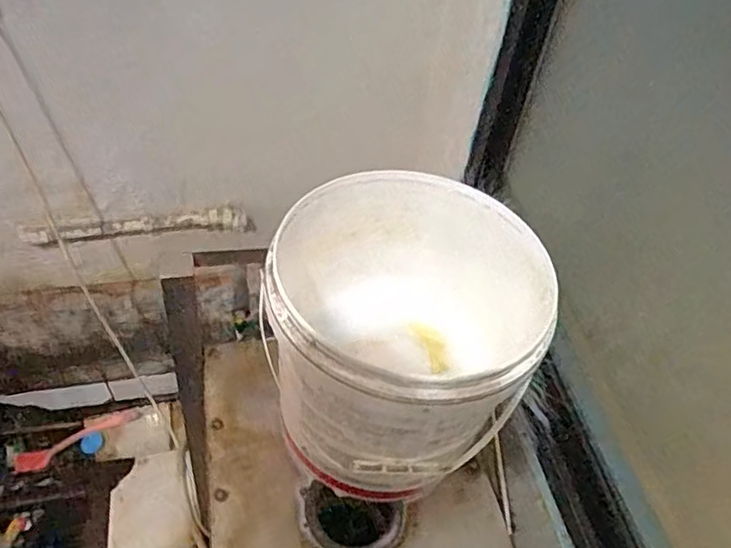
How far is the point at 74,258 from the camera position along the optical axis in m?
1.20

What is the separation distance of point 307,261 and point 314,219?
6.8cm

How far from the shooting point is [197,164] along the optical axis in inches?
49.22

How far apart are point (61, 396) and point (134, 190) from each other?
65.2cm

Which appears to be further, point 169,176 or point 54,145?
point 169,176

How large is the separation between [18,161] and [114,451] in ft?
2.54

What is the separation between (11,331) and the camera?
126.2 cm

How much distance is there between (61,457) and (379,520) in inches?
45.23

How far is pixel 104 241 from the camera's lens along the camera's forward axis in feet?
3.93

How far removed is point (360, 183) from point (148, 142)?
0.61 m

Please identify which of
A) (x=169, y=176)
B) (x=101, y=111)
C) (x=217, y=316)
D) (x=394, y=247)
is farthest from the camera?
(x=217, y=316)

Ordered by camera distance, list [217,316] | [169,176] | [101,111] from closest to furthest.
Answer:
[101,111], [169,176], [217,316]

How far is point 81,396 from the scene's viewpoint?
1510 millimetres

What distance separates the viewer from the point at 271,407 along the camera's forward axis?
844 millimetres

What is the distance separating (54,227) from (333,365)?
0.82 m

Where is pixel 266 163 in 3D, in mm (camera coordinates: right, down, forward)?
(-207, -231, 1269)

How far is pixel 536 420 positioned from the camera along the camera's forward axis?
827mm

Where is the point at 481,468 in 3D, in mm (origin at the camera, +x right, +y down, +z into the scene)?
(162, 273, 848)

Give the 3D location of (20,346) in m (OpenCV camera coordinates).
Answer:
(-0.739, 0.155, 1.297)

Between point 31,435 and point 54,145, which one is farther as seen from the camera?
point 31,435

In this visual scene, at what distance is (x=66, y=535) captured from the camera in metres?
1.41

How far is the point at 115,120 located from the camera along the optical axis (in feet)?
3.52

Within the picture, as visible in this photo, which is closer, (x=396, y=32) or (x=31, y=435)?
(x=396, y=32)
